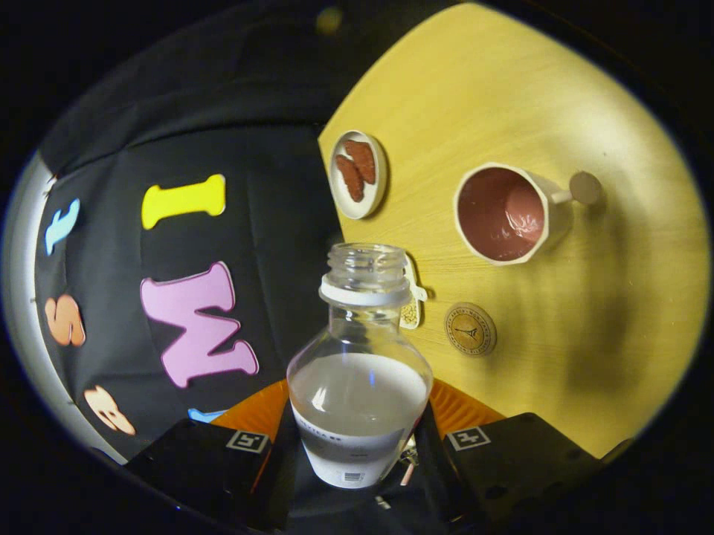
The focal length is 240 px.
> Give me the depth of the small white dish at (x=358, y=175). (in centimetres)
roughly 49.2 centimetres
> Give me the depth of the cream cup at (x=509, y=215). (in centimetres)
roughly 22.5 centimetres
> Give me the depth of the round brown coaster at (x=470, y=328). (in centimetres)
roughly 33.8 centimetres
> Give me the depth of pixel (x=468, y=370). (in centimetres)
roughly 36.0 centimetres
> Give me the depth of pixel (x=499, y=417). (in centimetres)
roughly 7.2 centimetres
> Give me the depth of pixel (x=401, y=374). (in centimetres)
roughly 8.6 centimetres
